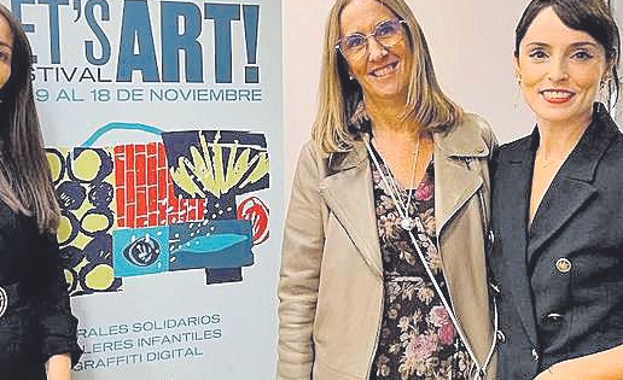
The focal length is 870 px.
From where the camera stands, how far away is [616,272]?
5.61 ft

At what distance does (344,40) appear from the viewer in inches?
80.1

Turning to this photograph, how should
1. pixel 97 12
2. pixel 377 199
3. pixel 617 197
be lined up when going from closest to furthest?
pixel 617 197
pixel 377 199
pixel 97 12

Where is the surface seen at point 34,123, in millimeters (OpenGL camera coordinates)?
(-680, 163, -2122)

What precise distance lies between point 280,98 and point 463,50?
738mm

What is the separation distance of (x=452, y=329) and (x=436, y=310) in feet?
0.19

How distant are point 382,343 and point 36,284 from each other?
0.85 m

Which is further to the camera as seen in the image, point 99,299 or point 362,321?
point 99,299

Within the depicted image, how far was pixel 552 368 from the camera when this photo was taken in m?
1.75

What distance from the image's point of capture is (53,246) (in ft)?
6.98

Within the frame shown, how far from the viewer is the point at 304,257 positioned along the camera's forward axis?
6.75ft

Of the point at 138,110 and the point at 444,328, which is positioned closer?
the point at 444,328

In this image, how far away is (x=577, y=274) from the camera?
5.65 ft

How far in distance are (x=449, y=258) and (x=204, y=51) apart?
3.35 ft

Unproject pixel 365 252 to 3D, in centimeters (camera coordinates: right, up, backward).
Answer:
(12, -14, -195)

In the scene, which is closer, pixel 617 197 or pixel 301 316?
pixel 617 197

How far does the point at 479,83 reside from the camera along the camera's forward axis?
3.07m

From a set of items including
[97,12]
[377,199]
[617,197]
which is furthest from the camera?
[97,12]

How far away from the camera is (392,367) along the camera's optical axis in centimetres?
198

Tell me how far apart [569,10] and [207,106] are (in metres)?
1.16

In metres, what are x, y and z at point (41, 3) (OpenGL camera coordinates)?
(-0.73, 0.51, -2.34)

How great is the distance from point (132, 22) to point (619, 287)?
1.48 m

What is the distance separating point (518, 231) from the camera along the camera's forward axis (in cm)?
182
